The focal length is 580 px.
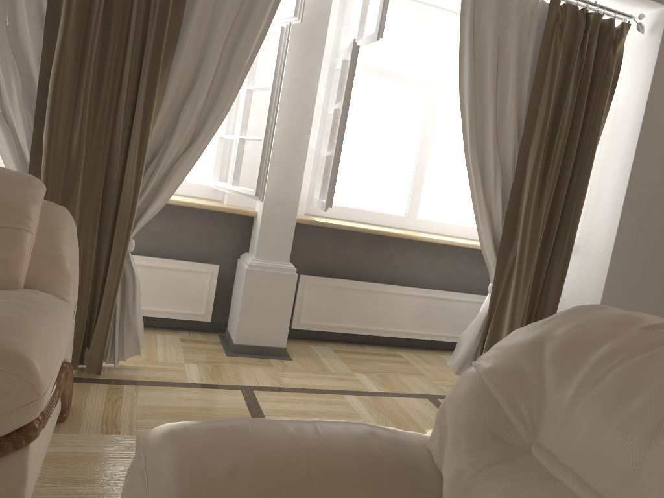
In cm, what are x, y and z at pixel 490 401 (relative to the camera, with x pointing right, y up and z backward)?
(29, -28, -104)

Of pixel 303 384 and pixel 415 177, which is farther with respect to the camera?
pixel 415 177

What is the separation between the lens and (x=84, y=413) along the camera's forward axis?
7.32 feet

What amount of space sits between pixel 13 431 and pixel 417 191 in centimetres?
307

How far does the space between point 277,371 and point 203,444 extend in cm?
208

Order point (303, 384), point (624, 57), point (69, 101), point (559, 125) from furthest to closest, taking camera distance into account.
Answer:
point (624, 57)
point (559, 125)
point (303, 384)
point (69, 101)

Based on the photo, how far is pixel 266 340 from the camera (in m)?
3.28

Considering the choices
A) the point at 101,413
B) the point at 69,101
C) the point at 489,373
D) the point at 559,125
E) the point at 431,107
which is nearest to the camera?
the point at 489,373

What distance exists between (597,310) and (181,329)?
9.21ft

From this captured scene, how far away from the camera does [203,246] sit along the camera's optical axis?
3.49 meters

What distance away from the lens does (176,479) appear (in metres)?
0.93

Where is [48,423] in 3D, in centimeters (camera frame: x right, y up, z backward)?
(-83, -51, -168)

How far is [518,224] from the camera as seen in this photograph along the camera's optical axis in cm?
321

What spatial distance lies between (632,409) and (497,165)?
97.9 inches

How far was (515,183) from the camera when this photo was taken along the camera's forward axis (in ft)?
10.4

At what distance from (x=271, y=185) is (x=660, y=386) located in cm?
255

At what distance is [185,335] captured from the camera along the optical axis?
3417 mm

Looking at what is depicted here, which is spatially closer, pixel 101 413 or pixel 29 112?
pixel 101 413

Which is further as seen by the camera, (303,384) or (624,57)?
(624,57)

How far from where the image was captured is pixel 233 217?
352 cm

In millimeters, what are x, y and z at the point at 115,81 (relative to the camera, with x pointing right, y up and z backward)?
(-943, 729, -2501)

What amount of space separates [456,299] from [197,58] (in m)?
2.32

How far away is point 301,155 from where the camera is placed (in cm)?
321
